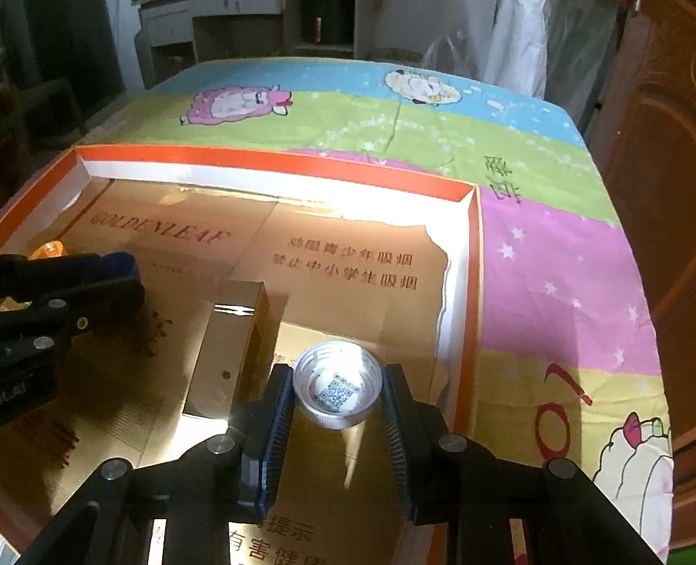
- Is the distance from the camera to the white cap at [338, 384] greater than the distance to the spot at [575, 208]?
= No.
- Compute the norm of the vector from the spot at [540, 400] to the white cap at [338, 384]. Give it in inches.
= 3.7
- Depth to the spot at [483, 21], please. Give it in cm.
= 141.1
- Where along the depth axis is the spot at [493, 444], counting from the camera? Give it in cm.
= 12.7
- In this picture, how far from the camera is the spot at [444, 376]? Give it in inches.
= 5.5
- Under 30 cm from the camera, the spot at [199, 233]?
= Yes.
